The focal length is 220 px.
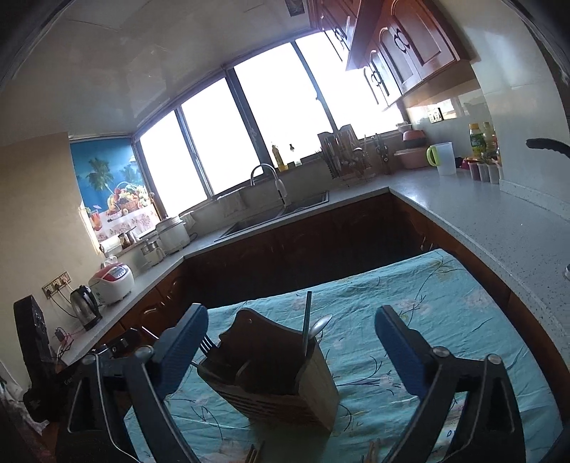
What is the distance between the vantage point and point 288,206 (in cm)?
158.7

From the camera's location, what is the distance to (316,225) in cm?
121.9

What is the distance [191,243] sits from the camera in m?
1.779

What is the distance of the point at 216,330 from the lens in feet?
1.763

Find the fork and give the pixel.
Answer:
[207, 344]

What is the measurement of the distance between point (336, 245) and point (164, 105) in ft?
7.310

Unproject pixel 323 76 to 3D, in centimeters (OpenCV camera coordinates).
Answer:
(28.8, -145.2, 146.9)

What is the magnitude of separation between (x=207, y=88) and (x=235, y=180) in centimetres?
102.6

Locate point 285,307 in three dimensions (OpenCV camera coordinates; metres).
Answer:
(-0.012, 0.157, 0.531)

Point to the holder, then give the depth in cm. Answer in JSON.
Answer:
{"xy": [281, 388], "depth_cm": 19.3}

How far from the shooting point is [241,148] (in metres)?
1.835

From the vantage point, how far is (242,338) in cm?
25.1

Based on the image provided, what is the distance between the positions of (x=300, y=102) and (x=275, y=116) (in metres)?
0.252

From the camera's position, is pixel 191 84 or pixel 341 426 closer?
pixel 341 426

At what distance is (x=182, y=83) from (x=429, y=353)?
242.7cm

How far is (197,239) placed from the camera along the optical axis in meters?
1.908

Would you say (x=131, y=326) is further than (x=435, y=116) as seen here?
No

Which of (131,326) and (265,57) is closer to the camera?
(131,326)

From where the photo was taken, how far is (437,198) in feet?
2.136

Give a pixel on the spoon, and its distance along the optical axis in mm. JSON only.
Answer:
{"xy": [321, 326], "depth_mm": 212}

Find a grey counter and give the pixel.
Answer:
(481, 221)
